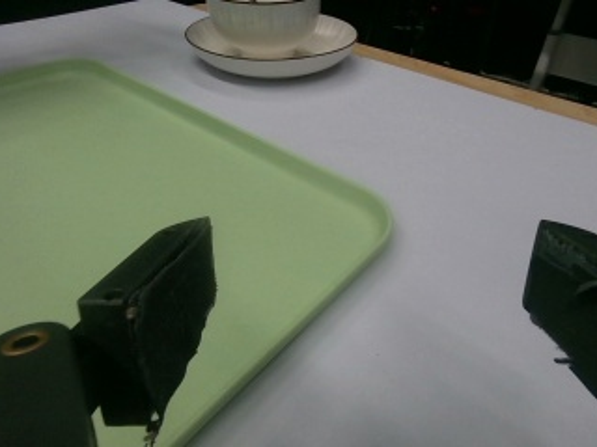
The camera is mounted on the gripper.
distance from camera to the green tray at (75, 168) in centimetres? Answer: 28.5 cm
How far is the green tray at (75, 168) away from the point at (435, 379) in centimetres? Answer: 26.1 cm
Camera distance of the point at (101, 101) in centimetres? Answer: 36.3 cm
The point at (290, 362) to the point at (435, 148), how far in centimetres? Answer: 20.9 cm
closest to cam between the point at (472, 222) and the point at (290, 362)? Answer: the point at (290, 362)
